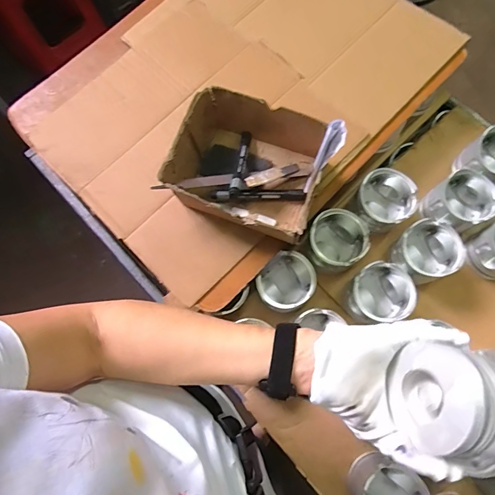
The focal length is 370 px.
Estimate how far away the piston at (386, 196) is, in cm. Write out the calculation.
Opposite edges: (363, 221), (408, 177)
True span ≈ 11.0 cm
Span in the image = √((408 − 363)² + (221 − 177)²) = 63 px
Depth = focal length × true span / span in the image = 370 × 11.0 / 63 = 64.6 cm
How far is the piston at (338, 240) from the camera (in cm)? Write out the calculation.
Opposite edges: (338, 208), (338, 272)
True span ≈ 10.8 cm
Span in the image = 272 − 208 = 64 px
Depth = focal length × true span / span in the image = 370 × 10.8 / 64 = 62.4 cm
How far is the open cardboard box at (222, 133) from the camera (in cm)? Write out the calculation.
Opposite edges: (172, 143), (312, 192)
True span ≈ 22.6 cm
Span in the image = √((312 − 172)² + (192 − 143)²) = 148 px
Depth = focal length × true span / span in the image = 370 × 22.6 / 148 = 56.5 cm
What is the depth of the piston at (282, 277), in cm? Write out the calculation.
Opposite edges: (309, 260), (265, 304)
True span ≈ 10.4 cm
Span in the image = √((309 − 265)² + (304 − 260)²) = 62 px
Depth = focal length × true span / span in the image = 370 × 10.4 / 62 = 62.1 cm
